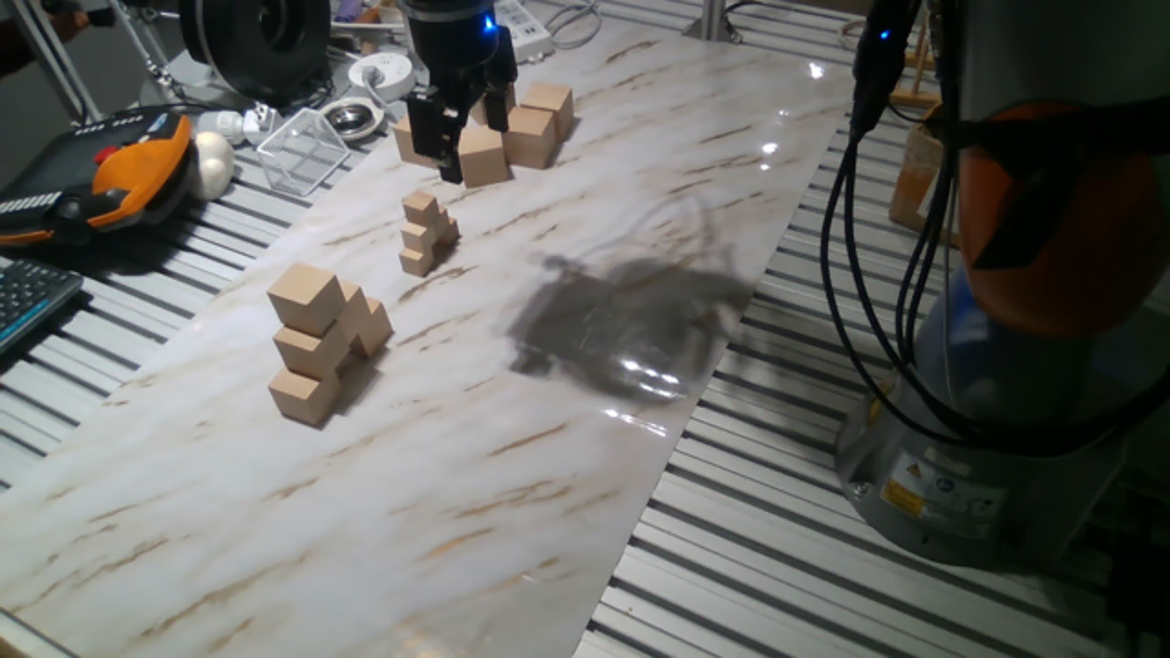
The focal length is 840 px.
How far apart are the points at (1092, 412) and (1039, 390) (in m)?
0.057
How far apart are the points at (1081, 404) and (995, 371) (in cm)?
7.0
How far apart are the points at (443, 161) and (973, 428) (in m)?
0.514
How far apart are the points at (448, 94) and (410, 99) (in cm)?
3.6
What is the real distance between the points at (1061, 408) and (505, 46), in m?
0.577
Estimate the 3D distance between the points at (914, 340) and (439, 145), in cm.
44.6
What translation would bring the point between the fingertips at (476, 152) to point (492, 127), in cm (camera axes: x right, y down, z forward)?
1.4, -3.2, 2.5
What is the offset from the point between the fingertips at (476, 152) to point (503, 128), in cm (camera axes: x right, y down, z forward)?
2.6, -2.8, 1.9
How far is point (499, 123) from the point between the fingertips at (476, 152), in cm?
4.3
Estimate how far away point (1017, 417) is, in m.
0.653
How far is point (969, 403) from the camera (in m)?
0.663
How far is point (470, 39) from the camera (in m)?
0.715
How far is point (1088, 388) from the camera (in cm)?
65.5
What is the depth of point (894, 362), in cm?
72.4
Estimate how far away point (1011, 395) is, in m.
0.653
